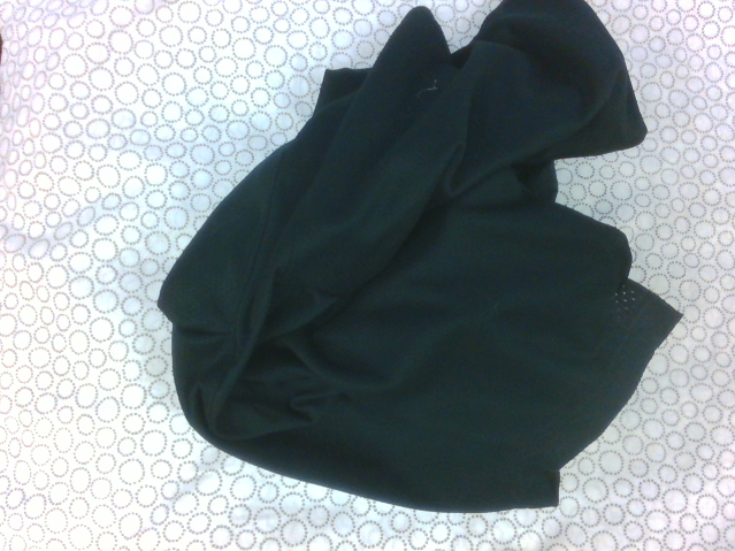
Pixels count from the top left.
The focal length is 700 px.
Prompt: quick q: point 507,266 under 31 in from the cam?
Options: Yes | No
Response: Yes

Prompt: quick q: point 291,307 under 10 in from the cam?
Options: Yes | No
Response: No

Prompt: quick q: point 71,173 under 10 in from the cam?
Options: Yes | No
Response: No

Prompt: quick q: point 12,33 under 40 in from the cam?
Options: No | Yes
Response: Yes

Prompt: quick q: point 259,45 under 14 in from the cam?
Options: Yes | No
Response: No

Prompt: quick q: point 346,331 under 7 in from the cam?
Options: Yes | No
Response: No

